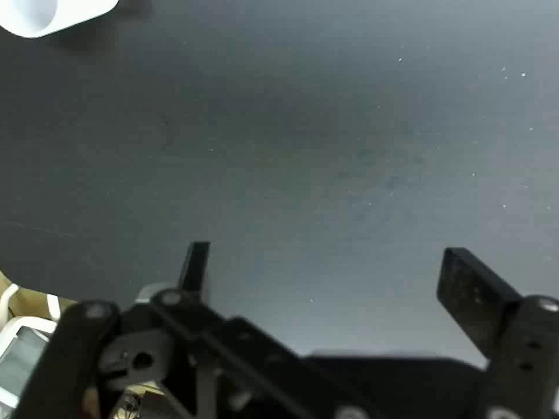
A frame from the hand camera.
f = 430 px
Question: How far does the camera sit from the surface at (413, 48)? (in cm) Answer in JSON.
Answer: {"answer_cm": 32.8}

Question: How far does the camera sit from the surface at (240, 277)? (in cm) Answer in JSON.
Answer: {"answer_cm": 46.4}

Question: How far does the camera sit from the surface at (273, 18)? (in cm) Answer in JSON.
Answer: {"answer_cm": 33.2}

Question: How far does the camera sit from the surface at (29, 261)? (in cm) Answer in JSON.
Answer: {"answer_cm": 50.1}

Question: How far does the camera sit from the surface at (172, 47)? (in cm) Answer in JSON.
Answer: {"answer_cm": 35.4}

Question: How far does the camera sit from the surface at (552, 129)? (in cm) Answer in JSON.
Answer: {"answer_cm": 34.3}

